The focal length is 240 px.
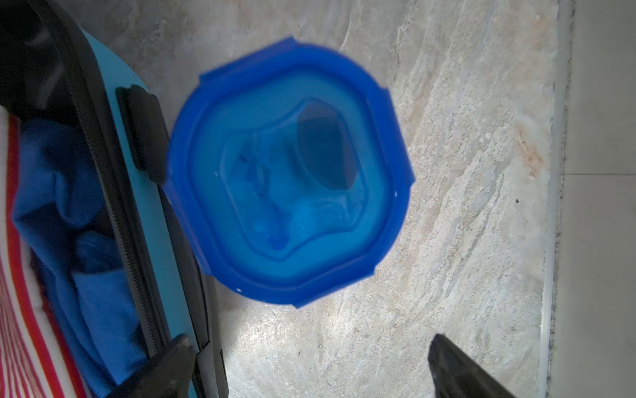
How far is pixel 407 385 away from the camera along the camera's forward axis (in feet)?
0.90

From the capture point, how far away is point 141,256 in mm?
130

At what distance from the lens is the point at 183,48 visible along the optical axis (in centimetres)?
20.6

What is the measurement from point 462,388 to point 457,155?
0.732 ft

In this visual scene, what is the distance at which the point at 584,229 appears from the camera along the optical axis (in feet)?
0.95

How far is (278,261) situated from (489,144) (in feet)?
0.85

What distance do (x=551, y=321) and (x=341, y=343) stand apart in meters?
0.26

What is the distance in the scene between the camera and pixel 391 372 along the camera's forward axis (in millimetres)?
269

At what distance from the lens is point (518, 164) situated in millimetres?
261

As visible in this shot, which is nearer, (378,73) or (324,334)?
(378,73)

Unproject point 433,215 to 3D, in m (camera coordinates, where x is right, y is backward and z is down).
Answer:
(0.118, -0.254, 0.017)

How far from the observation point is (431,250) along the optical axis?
0.26 m

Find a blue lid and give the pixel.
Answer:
(289,188)

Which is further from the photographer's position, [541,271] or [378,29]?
[541,271]

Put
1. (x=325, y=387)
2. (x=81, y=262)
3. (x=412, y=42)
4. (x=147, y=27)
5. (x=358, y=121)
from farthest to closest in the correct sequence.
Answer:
(x=325, y=387) > (x=412, y=42) > (x=147, y=27) > (x=81, y=262) > (x=358, y=121)

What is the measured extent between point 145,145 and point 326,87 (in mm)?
118

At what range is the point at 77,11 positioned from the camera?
0.635 feet

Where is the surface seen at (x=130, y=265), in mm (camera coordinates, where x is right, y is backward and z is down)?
(-103, -125, 34)
